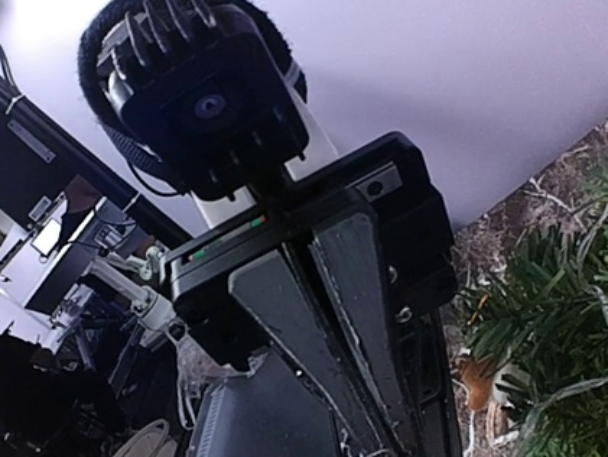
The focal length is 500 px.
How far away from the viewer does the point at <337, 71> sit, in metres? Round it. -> 0.63 metres
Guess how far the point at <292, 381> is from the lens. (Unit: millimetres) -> 759 millimetres
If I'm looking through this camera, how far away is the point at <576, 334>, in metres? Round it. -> 0.15 metres
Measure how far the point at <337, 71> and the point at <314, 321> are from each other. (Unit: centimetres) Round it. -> 55 centimetres
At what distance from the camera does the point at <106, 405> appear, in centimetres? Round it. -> 279 centimetres
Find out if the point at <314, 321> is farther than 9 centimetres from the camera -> Yep
